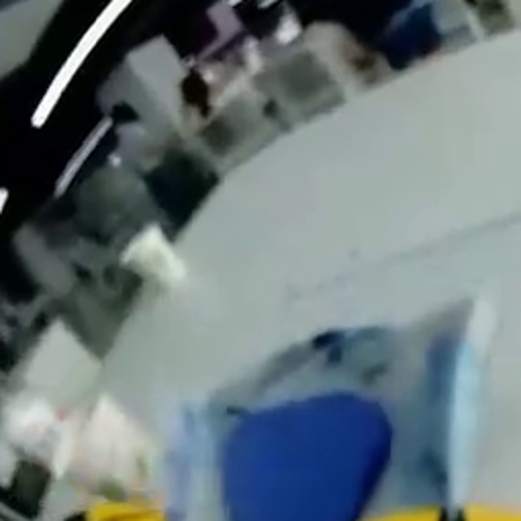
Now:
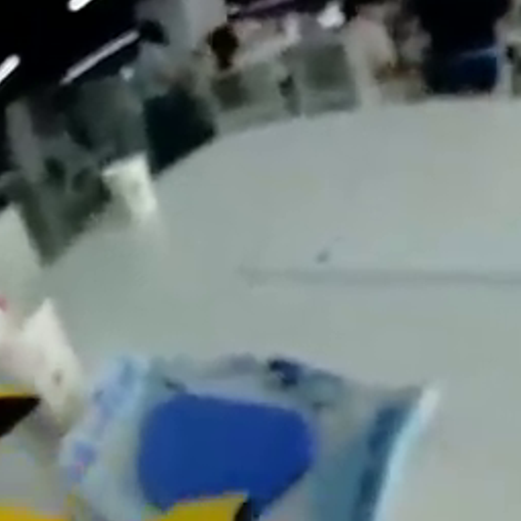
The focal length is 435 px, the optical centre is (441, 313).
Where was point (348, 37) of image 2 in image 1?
[312, 42]
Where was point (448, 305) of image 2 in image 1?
[489, 256]
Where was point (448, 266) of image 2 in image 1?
[477, 219]
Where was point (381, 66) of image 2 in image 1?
[353, 55]
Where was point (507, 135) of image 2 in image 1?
[493, 75]
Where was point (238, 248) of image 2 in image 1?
[271, 275]
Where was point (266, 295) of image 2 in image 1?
[311, 309]
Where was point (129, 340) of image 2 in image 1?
[197, 398]
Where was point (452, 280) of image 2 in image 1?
[485, 231]
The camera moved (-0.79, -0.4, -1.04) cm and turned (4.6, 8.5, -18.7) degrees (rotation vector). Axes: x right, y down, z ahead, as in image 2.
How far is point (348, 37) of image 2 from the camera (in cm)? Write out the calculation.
Match in image 1: (312, 42)
Lens distortion: too large to triangulate
Depth ≈ 196.6 cm
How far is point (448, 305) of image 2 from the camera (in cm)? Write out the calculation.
Match in image 1: (489, 256)
Lens distortion: small
Corrected for the turn = (489, 256) rotated by (-4.6, -8.5, 18.7) degrees = (435, 299)
Disparity in x = 435 - 448 = -13 px
Pixels from centre = 435 - 441 = -6 px
Depth = (focal length · move right - pixels from centre · move ahead) / disparity = (435 · (-0.79) - (-6) · (-1.04)) / (-13) = (-343.65 - 6.24) / (-13) = -349.89 / (-13) = 26.9 cm
